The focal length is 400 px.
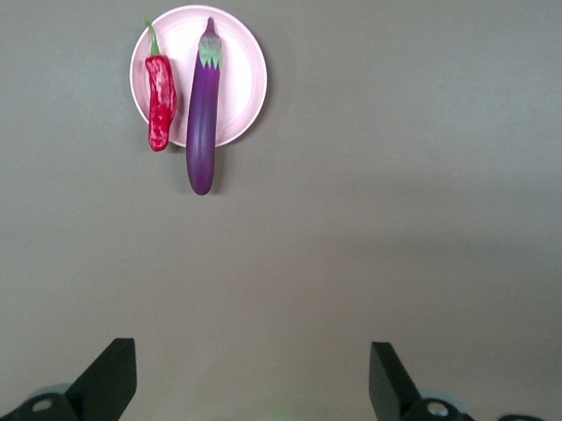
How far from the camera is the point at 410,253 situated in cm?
65.1

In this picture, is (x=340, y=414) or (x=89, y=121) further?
(x=340, y=414)

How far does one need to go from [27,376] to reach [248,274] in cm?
43.9

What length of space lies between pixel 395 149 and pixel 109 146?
44.4 cm

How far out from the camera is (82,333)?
2.223 feet

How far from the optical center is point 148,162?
623 mm

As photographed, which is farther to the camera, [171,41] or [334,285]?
[334,285]

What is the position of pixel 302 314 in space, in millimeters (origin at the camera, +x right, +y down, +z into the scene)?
(36, 176, 671)

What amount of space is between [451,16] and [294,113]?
10.55 inches

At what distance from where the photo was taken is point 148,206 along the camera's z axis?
636mm

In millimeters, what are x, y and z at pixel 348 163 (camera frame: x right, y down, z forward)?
(105, -73, 624)

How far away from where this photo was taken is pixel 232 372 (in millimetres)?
692

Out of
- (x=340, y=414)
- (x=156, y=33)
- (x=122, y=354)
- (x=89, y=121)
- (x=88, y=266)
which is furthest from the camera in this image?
(x=340, y=414)

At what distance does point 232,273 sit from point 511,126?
1.625ft

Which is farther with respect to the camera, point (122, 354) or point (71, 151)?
point (71, 151)

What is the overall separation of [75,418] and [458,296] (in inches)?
26.48

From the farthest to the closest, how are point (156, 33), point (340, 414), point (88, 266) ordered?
1. point (340, 414)
2. point (88, 266)
3. point (156, 33)

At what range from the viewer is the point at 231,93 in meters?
0.60

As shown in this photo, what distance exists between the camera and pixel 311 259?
65.3cm

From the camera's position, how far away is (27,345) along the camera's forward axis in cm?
68.2

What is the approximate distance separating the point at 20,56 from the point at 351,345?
69.7 centimetres

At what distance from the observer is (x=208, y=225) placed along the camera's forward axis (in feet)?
2.10

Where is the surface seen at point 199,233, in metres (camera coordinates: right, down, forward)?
(-0.132, 0.038, 0.644)
